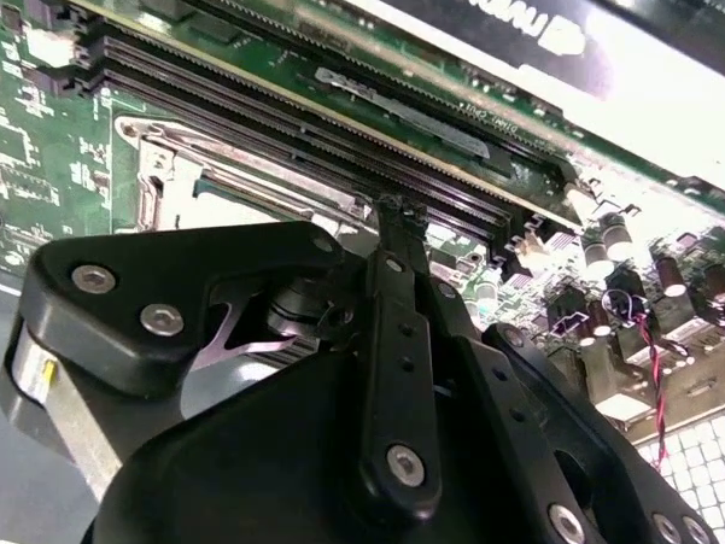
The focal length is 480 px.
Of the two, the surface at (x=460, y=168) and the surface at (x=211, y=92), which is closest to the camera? The surface at (x=460, y=168)
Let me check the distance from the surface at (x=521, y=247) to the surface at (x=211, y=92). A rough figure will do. 10 cm
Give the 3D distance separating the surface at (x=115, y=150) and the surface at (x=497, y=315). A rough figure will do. 16 cm
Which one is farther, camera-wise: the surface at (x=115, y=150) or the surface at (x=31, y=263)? The surface at (x=115, y=150)
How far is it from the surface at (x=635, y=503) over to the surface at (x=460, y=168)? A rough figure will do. 7 cm
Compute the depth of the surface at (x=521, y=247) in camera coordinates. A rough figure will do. 15 cm
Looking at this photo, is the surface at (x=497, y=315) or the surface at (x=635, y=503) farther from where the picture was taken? The surface at (x=497, y=315)
